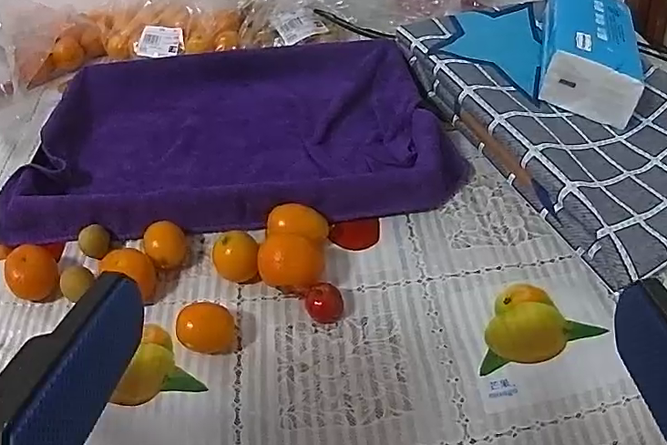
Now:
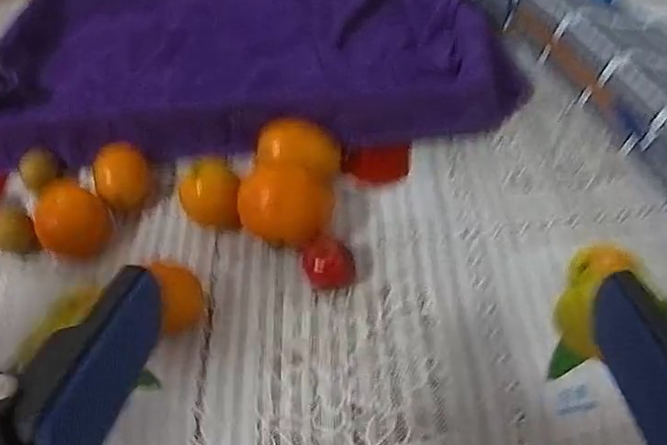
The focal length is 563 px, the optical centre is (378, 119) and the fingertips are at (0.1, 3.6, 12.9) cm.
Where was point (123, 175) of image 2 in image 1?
[167, 244]
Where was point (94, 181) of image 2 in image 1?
[143, 249]
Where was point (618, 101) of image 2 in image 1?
[535, 179]
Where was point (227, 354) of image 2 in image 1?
[253, 366]
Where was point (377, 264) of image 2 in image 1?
[358, 303]
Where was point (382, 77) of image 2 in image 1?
[356, 166]
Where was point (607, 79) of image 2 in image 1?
[526, 163]
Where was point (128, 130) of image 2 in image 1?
[165, 210]
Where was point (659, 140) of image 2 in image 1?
[564, 207]
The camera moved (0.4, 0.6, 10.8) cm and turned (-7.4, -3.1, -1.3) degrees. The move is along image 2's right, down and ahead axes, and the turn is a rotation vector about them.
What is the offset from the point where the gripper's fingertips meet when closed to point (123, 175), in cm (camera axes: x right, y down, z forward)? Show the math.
Same point in image 1: (167, 244)
Lens distortion: noticeable, but triangulation still works here
With the camera's turn undone = (167, 244) rotated by (7.4, 3.1, 1.3) degrees = (203, 164)
Disparity in x = 203 − 123 = 80 px
Pixels from centre = 203 − 378 = -175 px
Depth = (focal length × move right − pixels from centre × move ahead) ÷ disparity = (563 × 0.4 − (-175) × 10.8) ÷ 80 = (225.2 − (-1890)) ÷ 80 = 2115.2 ÷ 80 = 26.4 cm
Right of the camera ≈ -13.0 cm
Down from the camera ≈ 2.9 cm
From the fingertips = (right, down, depth) − fingertips = (-13.0, 2.9, 26.4) − (0.1, 3.6, 12.9) = (-13.1, -0.7, 13.5) cm
Between the fingers? no
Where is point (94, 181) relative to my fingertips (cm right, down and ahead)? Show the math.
Same point in image 1: (143, 249)
Lens distortion: noticeable, but triangulation still works here
With the camera's turn undone = (143, 249) rotated by (7.4, 3.1, 1.3) degrees = (180, 168)
Disparity in x = 180 − 94 = 86 px
Pixels from centre = 180 − 378 = -198 px
Depth = (focal length × move right − pixels from centre × move ahead) ÷ disparity = (563 × 0.4 − (-198) × 10.8) ÷ 86 = (225.2 − (-2138.4)) ÷ 86 = 2363.6 ÷ 86 = 27.5 cm
Right of the camera ≈ -15.4 cm
Down from the camera ≈ 3.4 cm
From the fingertips = (right, down, depth) − fingertips = (-15.4, 3.4, 27.5) − (0.1, 3.6, 12.9) = (-15.5, -0.2, 14.6) cm
Between the fingers? no
